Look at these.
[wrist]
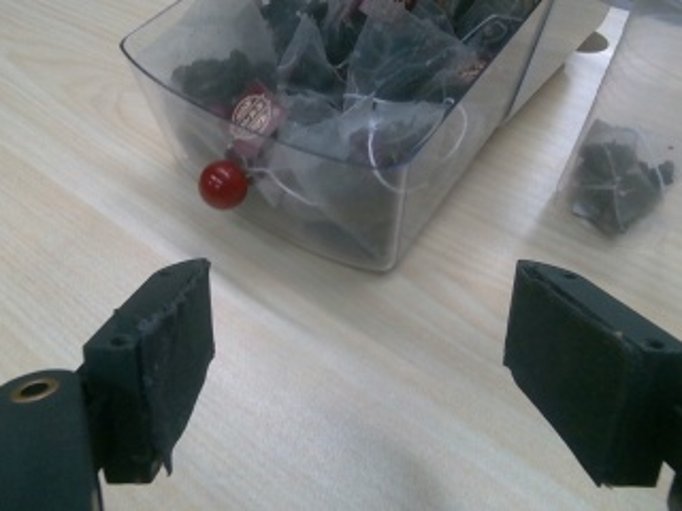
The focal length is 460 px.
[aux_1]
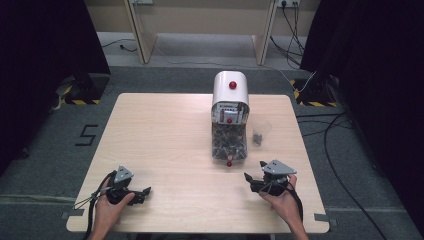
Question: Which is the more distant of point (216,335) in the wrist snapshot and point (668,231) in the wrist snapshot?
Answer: Point (668,231) in the wrist snapshot

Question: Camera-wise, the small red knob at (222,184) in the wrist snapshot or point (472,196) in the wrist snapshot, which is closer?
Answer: The small red knob at (222,184) in the wrist snapshot

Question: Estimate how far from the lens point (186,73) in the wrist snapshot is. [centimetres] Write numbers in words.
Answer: Seventeen centimetres

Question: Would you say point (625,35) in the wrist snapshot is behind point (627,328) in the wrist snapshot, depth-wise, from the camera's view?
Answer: Yep

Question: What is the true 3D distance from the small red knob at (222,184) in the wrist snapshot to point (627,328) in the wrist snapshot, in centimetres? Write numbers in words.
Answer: Thirteen centimetres

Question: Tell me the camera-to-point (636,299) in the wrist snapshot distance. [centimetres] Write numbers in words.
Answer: Nineteen centimetres

